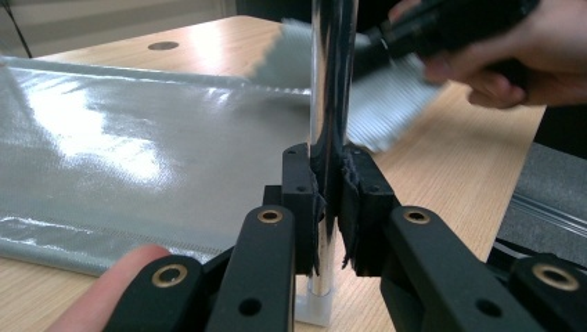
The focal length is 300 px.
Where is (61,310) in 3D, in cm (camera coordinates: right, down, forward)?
(-11.6, 7.2, 14.9)

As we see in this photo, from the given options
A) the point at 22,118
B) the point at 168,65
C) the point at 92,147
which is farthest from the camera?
the point at 168,65

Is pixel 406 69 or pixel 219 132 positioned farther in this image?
pixel 219 132

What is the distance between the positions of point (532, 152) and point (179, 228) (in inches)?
67.30

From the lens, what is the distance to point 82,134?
0.907ft

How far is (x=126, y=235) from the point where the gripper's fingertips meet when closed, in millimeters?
142

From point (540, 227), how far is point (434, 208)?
1.17 m

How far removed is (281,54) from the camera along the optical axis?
1.018 feet

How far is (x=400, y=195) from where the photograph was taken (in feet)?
0.71

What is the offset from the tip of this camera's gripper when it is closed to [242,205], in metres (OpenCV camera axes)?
(-0.044, 0.025, 0.096)

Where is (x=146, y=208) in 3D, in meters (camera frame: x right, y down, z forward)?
(-0.100, 0.029, 0.204)

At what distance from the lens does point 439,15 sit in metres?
0.20

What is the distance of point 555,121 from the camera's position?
1043mm

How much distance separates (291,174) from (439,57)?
0.19m

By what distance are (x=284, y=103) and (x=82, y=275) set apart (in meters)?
0.24

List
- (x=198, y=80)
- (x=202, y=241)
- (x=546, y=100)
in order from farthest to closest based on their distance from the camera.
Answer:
(x=198, y=80)
(x=546, y=100)
(x=202, y=241)

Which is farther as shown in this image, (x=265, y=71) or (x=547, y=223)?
(x=547, y=223)

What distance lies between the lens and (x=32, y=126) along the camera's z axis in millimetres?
285

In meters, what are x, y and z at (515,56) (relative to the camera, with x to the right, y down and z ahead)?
(0.153, -0.076, 0.204)

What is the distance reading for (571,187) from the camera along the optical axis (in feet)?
3.99

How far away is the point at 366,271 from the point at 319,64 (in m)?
0.06

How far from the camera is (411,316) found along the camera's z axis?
0.214 ft

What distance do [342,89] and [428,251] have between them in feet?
0.15

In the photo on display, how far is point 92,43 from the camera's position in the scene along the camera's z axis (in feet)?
4.63

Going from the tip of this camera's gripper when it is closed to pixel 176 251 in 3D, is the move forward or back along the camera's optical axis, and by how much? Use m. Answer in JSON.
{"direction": "forward", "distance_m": 0.066}

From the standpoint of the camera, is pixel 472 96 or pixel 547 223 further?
pixel 547 223

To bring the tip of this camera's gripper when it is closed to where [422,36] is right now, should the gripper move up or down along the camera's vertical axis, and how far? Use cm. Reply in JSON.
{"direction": "up", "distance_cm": 9.2}
